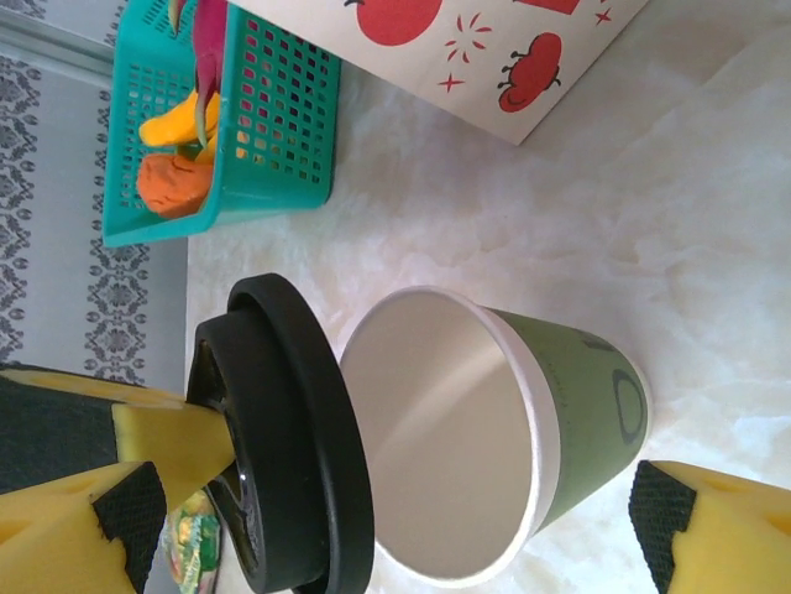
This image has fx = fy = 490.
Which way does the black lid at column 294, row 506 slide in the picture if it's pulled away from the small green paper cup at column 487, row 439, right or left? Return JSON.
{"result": "left"}
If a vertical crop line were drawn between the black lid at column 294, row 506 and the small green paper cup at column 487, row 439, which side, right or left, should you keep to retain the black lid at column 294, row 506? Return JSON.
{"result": "left"}
